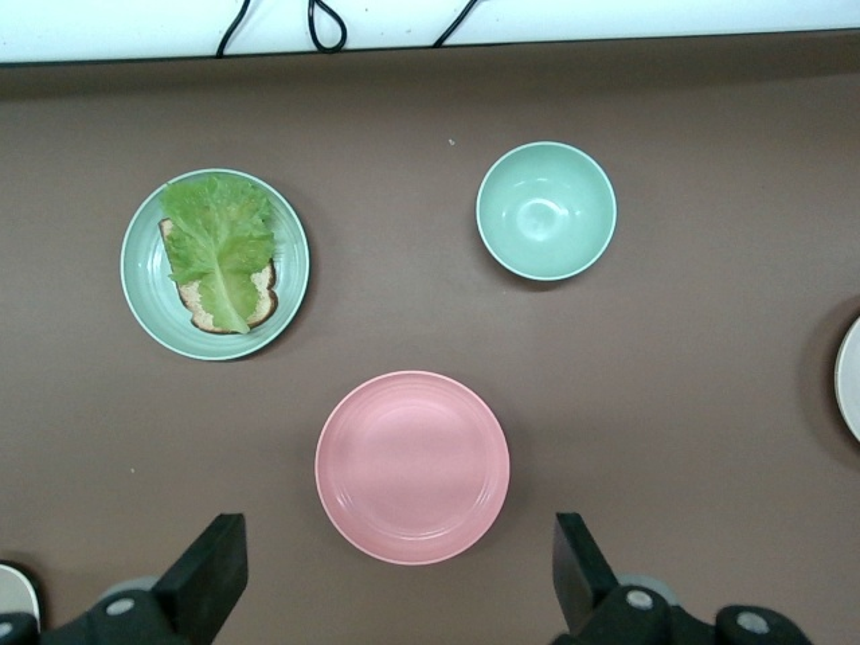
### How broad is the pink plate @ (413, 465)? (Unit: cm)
19.7 cm

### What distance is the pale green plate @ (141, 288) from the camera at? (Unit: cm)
54.6 cm

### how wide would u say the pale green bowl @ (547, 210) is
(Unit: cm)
13.7 cm

